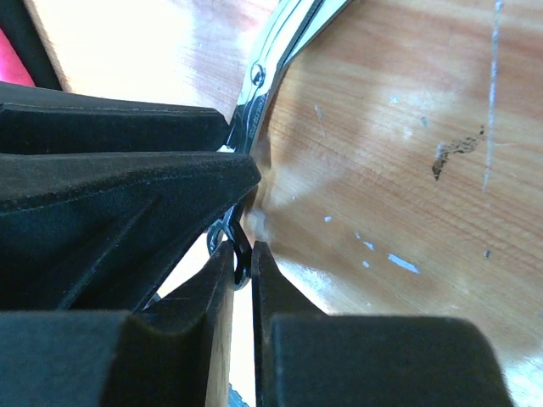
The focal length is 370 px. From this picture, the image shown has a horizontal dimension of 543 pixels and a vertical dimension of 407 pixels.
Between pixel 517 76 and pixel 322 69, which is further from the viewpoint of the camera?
pixel 322 69

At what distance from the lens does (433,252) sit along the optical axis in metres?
0.092

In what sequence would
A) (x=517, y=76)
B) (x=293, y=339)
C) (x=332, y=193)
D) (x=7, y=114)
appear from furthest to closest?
(x=332, y=193), (x=7, y=114), (x=517, y=76), (x=293, y=339)

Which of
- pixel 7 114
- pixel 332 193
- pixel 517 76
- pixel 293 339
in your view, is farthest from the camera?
pixel 332 193

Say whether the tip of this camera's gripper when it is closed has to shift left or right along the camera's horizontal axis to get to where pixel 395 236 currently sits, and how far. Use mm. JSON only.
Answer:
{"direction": "right", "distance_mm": 44}

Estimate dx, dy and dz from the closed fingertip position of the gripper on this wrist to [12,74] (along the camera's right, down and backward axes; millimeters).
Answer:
(-177, -113, -107)

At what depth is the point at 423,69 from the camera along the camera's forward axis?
7.5cm

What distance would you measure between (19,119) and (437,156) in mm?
99

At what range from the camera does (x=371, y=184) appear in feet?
0.322

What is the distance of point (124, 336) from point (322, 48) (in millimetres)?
82

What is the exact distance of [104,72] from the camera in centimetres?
20.8

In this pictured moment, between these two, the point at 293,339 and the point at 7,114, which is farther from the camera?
the point at 7,114

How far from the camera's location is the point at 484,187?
0.076 m

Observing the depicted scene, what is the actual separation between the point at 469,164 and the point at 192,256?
17.5cm

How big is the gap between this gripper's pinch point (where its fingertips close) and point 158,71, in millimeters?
87

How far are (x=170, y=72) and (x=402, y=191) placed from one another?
0.110 m

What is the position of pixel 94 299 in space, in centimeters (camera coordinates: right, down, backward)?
(-5.3, 2.9, -10.7)

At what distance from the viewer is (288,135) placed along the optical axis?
114mm

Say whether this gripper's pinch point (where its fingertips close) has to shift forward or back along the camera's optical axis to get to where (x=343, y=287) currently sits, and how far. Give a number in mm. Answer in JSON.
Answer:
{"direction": "back", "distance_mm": 23}

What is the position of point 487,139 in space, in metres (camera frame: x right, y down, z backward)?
(0.042, -0.013, -0.072)

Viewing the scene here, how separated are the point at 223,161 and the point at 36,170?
50 mm

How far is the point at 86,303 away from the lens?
0.345ft

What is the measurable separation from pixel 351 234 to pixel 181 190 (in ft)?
0.171

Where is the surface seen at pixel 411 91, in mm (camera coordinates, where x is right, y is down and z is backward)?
(30, -24, -79)

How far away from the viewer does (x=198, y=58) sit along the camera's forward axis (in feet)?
0.435

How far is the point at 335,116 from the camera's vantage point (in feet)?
0.319
